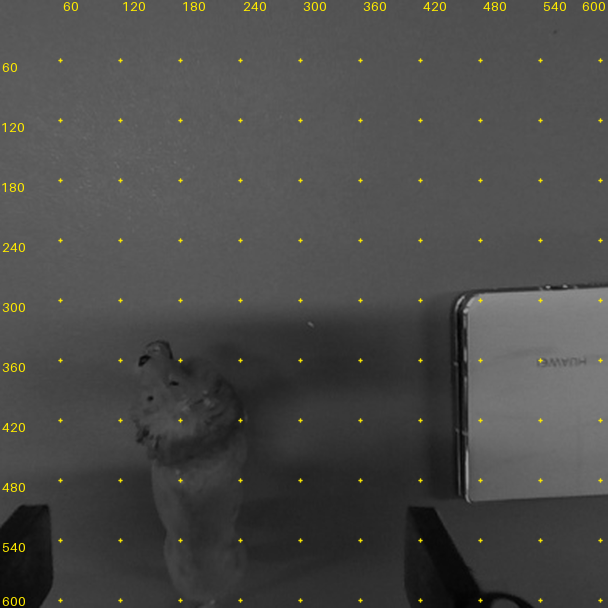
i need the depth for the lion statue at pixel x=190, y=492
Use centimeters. 19.1
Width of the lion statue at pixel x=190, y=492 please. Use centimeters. 3.0
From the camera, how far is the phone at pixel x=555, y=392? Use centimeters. 23.8
